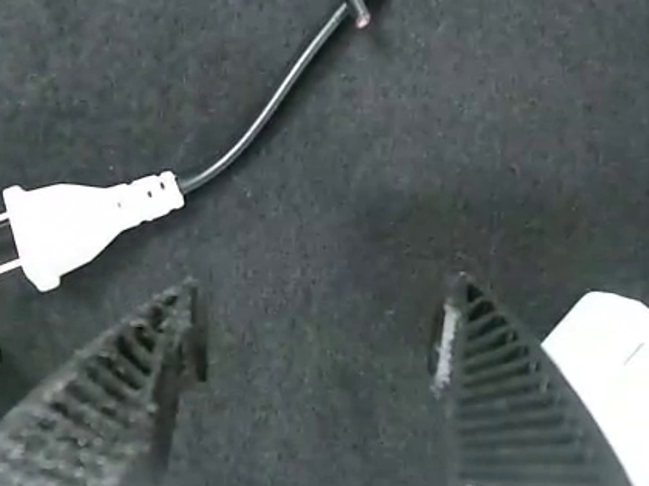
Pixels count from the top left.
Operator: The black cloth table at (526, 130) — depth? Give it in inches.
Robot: 6.4
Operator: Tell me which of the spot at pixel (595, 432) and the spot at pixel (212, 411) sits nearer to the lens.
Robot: spot at pixel (595, 432)
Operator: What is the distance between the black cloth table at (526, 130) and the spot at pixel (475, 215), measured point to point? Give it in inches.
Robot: 0.9
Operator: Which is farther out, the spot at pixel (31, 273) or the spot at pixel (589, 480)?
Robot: spot at pixel (31, 273)
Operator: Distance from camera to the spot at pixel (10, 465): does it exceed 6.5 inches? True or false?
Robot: false
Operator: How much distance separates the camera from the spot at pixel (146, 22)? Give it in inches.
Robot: 6.4
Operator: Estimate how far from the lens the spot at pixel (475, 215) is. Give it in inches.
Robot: 6.4
